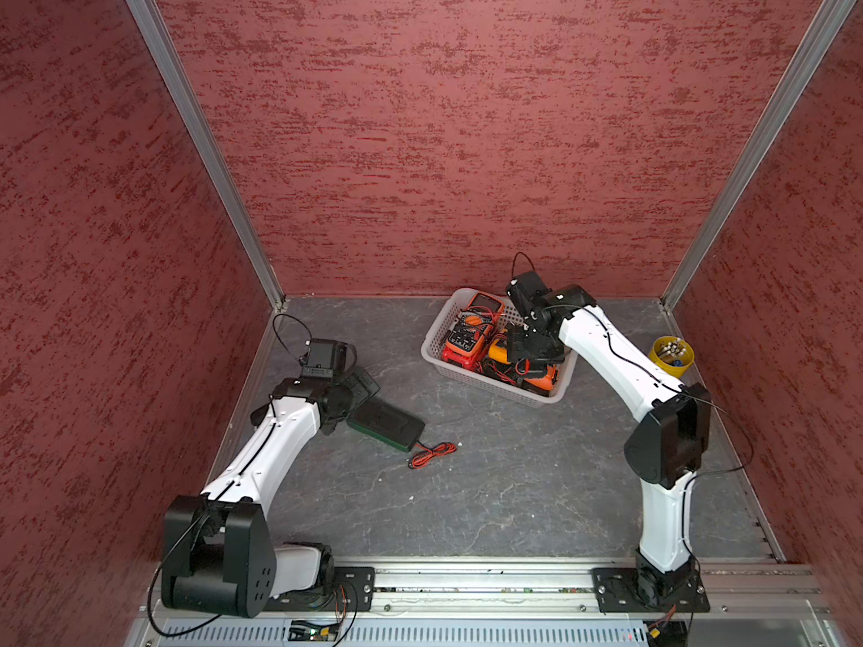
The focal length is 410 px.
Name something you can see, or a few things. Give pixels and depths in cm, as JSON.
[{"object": "green black multimeter face down", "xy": [400, 429], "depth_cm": 92.8}, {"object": "aluminium front rail", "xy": [403, 589], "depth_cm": 76.7}]
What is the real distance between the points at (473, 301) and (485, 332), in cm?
9.3
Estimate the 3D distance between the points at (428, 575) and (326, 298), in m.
0.799
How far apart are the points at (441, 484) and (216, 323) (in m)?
0.638
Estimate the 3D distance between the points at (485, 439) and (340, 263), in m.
0.642
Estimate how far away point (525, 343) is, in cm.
78.6
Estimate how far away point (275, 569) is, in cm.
46.7
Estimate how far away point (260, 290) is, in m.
1.199
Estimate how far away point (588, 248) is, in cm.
113.1
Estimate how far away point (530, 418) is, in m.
0.982
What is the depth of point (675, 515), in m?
0.589
